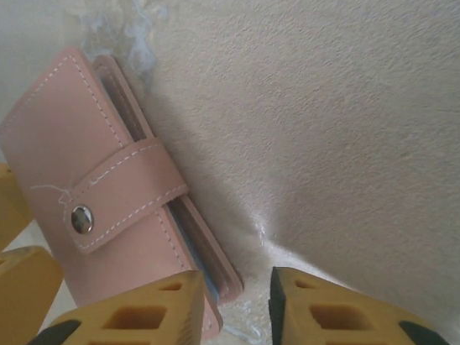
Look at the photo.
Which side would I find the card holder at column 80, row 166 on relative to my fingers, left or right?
Left!
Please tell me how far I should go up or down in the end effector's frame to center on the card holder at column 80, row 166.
Up by 2.0 centimeters
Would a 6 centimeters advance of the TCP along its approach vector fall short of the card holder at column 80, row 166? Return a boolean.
false
